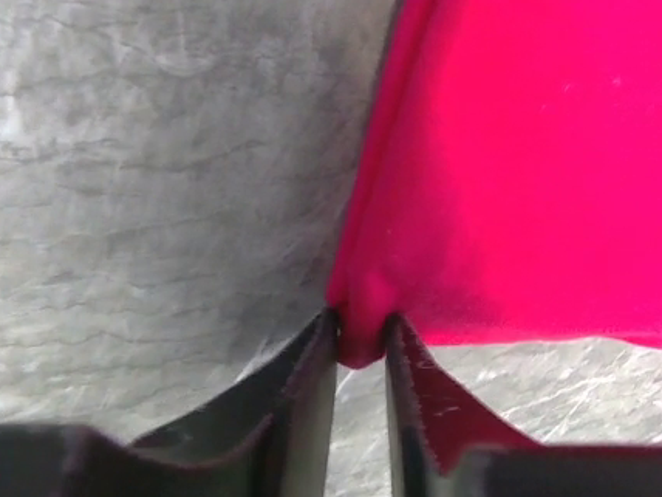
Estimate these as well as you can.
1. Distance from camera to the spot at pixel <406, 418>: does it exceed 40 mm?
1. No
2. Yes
2
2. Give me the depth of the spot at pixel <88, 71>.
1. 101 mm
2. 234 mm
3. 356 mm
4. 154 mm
1
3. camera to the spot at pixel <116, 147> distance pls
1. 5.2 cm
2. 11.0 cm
2
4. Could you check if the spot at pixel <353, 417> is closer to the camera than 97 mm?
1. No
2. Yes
1
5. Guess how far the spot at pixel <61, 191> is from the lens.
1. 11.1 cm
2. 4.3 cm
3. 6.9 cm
1
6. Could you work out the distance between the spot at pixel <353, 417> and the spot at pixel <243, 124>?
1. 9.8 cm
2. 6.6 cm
1
